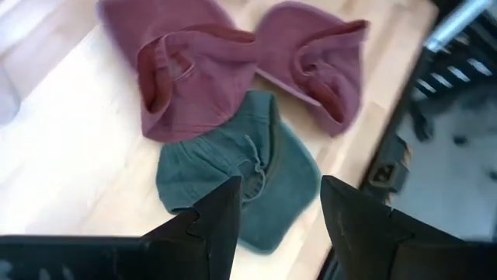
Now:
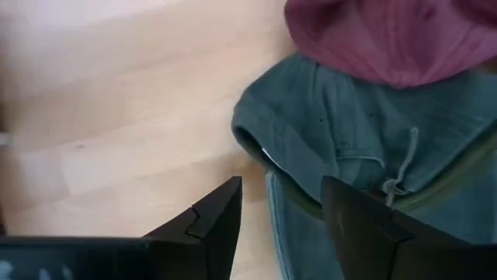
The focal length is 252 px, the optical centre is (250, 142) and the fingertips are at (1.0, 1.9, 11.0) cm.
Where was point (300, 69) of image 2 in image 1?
[174, 149]
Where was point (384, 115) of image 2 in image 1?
[231, 137]
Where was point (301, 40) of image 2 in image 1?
[162, 137]
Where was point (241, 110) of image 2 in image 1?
[166, 199]
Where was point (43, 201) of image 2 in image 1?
out of view
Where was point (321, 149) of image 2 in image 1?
[216, 178]
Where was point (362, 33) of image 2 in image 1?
[190, 108]
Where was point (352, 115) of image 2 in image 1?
[216, 151]
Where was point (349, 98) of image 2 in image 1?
[208, 145]
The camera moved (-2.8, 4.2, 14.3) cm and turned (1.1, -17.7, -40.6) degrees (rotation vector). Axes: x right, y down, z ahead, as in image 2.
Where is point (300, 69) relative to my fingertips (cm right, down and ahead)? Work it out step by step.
Match in image 1: (174, 149)
Lens distortion: small
With the camera's turn undone = (174, 149) rotated by (-1.1, 17.7, 40.6) degrees = (259, 130)
Parallax in y = 130 - 69 = 61 px
Pixels from centre = 130 - 142 = -12 px
Depth = (focal length * move down - pixels from centre * move ahead) / parallax = (252 * 4.2 - (-12) * 14.3) / 61 = (1058.4 - (-171.6)) / 61 = 1230 / 61 = 20.2 cm
Right of the camera = (x - centre x) * depth / focal length = (300 - 250) * 20.2 / 252 = 4.0 cm
Down from the camera = (y - centre y) * depth / focal length = (69 - 142) * 20.2 / 252 = -5.9 cm
Offset = (right, down, depth) - fingertips = (4.0, -5.9, 20.2) - (1.0, 1.9, 11.0) = (3.0, -7.8, 9.2) cm
Is that point where the fingertips would close? no
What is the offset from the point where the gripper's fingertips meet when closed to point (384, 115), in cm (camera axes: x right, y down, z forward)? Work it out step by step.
Match in image 1: (231, 137)
Lens distortion: small
With the camera's turn undone = (231, 137) rotated by (-1.1, 17.7, 40.6) degrees = (310, 157)
Parallax in x = 310 - 384 = -74 px
Pixels from centre = 310 - 250 = 60 px
Depth = (focal length * move right - pixels from centre * move ahead) / parallax = (252 * (-2.8) - 60 * 14.3) / (-74) = (-705.6 - 858) / (-74) = -1563.6 / (-74) = 21.1 cm
Right of the camera = (x - centre x) * depth / focal length = (384 - 250) * 21.1 / 252 = 11.2 cm
Down from the camera = (y - centre y) * depth / focal length = (115 - 142) * 21.1 / 252 = -2.3 cm
Offset = (right, down, depth) - fingertips = (11.2, -2.3, 21.1) - (1.0, 1.9, 11.0) = (10.2, -4.2, 10.1) cm
Is that point where the fingertips would close? no
